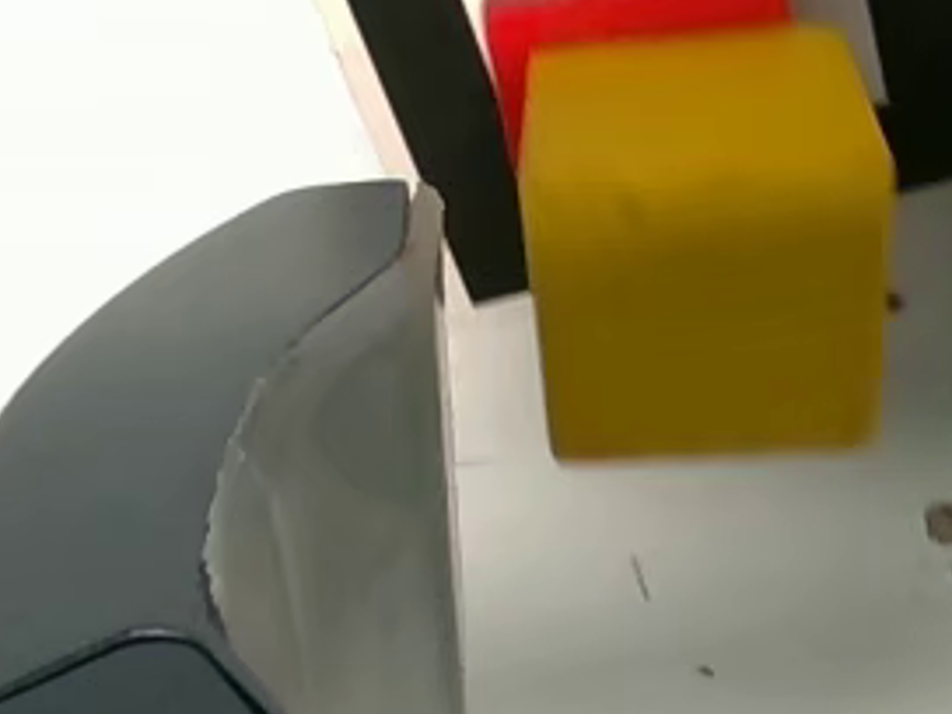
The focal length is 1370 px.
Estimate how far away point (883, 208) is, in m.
0.151
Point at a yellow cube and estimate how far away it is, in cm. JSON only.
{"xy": [701, 173], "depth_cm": 15.3}
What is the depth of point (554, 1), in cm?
18.2
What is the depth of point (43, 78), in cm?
23.8
